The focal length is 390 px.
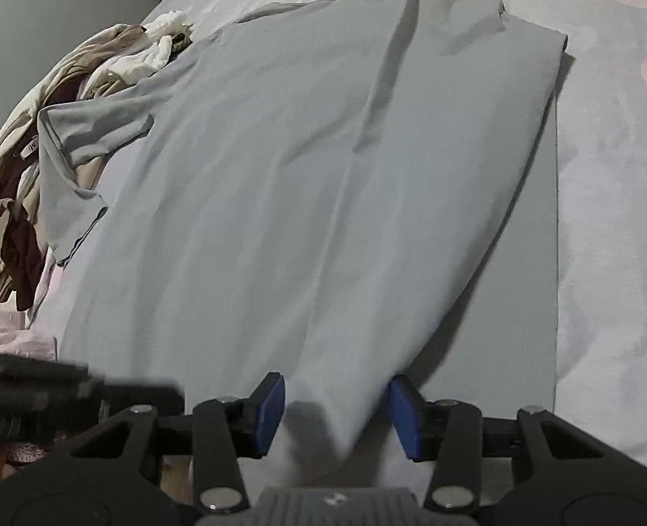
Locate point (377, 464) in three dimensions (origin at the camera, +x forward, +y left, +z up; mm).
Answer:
(159, -24, -89)

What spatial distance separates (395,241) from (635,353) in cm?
13.7

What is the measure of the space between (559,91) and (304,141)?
7.33 inches

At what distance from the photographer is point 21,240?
1.439 ft

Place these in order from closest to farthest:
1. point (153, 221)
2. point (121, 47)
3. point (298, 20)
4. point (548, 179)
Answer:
point (548, 179) → point (153, 221) → point (298, 20) → point (121, 47)

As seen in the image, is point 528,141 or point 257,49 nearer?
point 528,141

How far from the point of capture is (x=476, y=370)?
0.164 metres

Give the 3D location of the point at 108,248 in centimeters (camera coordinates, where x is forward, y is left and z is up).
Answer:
(35.6, 21.6, 1.8)

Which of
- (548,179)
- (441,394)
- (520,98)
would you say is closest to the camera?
(441,394)

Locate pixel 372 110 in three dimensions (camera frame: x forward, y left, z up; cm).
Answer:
(26.7, -3.4, 10.9)

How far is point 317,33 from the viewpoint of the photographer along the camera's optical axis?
14.57 inches

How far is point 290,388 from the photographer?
198 mm

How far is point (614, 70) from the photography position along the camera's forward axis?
19.5 cm

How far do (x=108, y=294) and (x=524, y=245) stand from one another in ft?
1.087

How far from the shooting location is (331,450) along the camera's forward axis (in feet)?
0.535

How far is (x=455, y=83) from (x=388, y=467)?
0.246 m

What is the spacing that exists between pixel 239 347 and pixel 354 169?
13.2 cm

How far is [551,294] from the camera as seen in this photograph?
163 mm

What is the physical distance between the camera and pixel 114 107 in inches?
17.53

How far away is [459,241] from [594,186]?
3.35 inches

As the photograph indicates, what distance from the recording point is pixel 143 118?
1.475 feet

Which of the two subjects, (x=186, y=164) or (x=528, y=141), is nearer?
(x=528, y=141)

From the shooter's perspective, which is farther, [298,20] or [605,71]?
[298,20]
